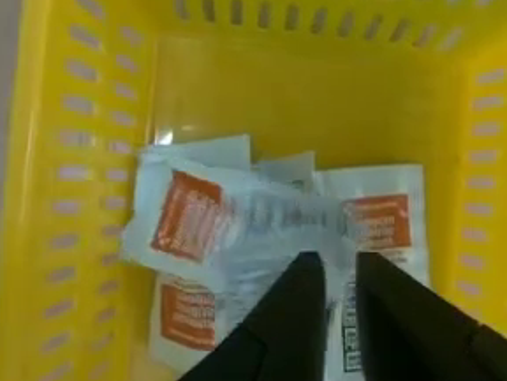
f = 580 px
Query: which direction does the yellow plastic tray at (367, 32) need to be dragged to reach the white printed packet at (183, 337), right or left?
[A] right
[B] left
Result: [B] left
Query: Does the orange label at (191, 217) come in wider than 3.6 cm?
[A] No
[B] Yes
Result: [A] No
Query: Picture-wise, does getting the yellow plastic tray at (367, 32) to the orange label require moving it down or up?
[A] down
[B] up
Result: [A] down
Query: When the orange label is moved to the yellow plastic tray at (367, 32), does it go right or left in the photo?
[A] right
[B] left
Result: [A] right
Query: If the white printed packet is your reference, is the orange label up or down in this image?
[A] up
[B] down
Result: [A] up
